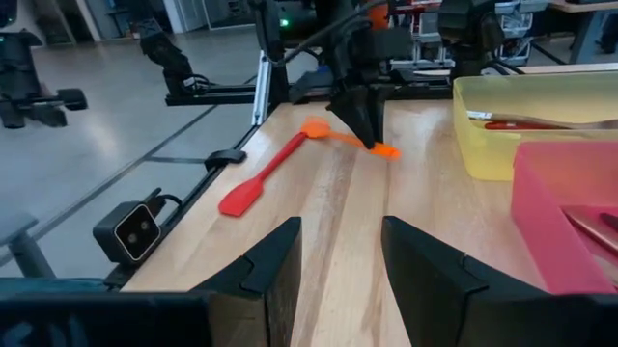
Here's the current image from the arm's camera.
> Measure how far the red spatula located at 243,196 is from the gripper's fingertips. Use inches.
approximately 11.1 inches
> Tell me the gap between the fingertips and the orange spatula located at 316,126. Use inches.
approximately 16.4 inches
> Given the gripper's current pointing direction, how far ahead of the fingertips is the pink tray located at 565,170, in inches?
approximately 7.1 inches
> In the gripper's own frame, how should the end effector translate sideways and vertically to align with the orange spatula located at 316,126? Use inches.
0.1 inches left, 2.0 inches down
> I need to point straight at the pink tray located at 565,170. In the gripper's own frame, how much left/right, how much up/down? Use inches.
9.0 inches right, 1.7 inches down
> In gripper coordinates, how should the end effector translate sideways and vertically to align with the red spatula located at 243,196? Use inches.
3.6 inches left, 3.9 inches down
